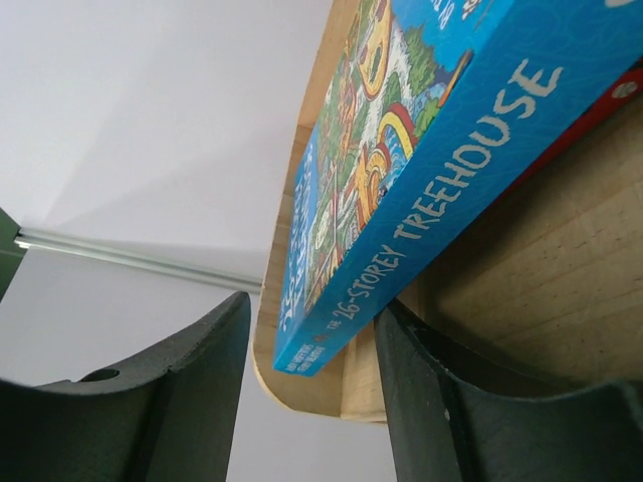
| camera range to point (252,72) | 363 millimetres |
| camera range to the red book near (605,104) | 78 millimetres |
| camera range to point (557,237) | 89 millimetres |
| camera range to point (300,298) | 146 millimetres |
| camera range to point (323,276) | 118 millimetres |
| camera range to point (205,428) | 88 millimetres |
